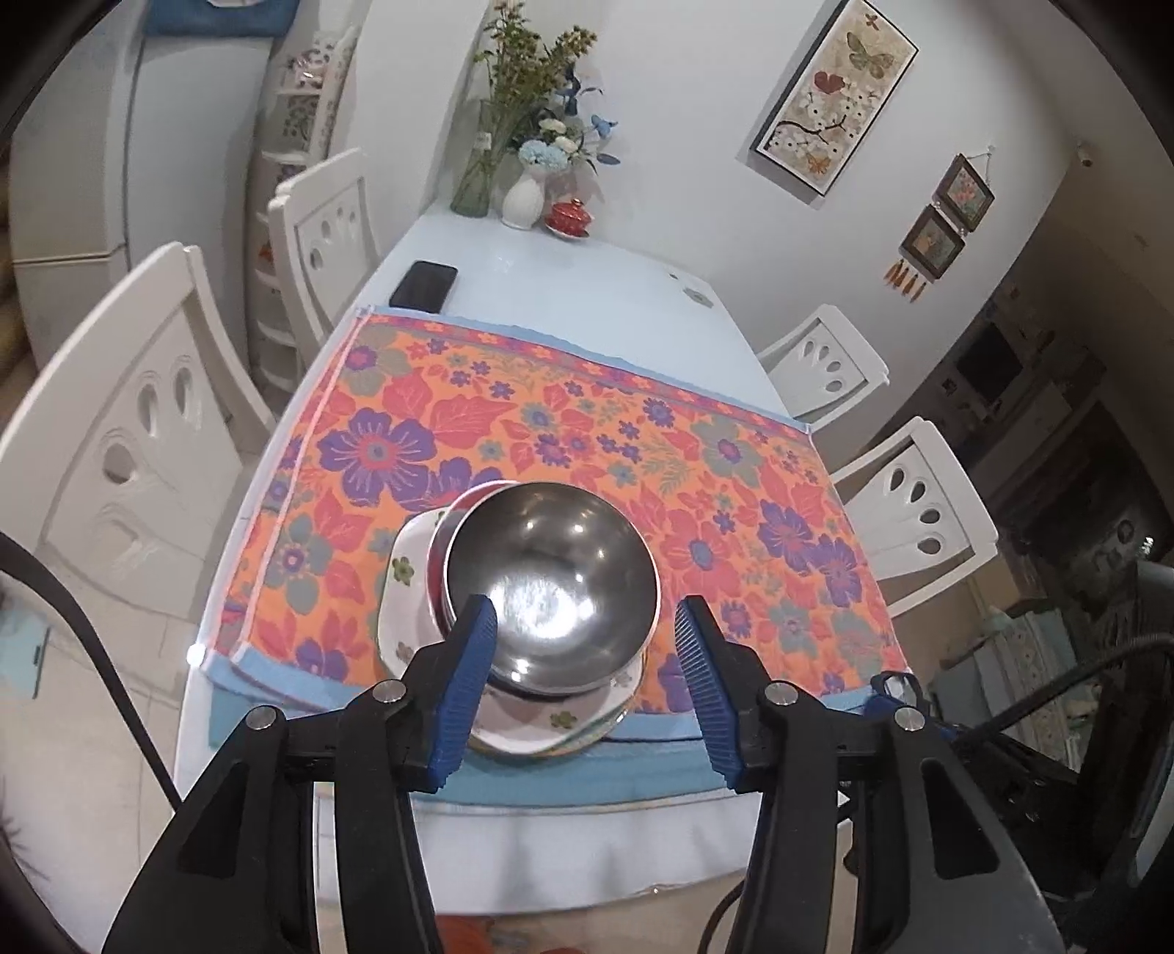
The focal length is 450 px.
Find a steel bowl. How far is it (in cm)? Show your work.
Pixel: (564, 568)
Opposite edges: (480, 501), (619, 671)
Apparent size = √((619 − 480)² + (671 − 501)²) = 220 px
Actual size ≈ 12.0 cm
Distance from the camera = focal length × actual size ÷ apparent size = 450 × 12.0 ÷ 220 = 24.5 cm
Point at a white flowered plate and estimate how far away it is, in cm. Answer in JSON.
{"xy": [511, 726], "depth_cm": 24.8}
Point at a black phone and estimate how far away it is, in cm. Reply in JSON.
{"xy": [425, 286], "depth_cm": 60.6}
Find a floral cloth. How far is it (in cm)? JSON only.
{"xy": [417, 412], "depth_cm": 44.1}
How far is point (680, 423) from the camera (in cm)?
61.0
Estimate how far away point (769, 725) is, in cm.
7.2
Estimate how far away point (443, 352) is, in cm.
51.7
